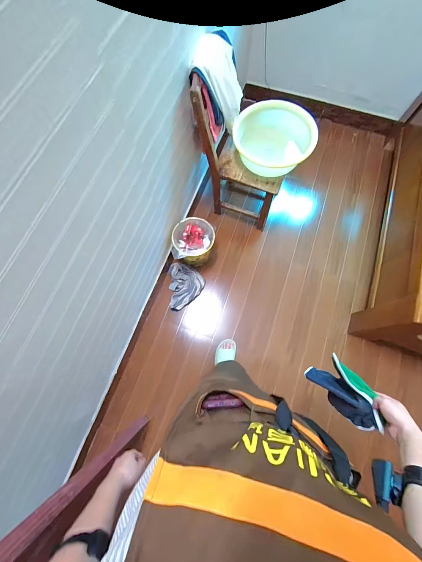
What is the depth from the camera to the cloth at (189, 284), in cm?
144.1
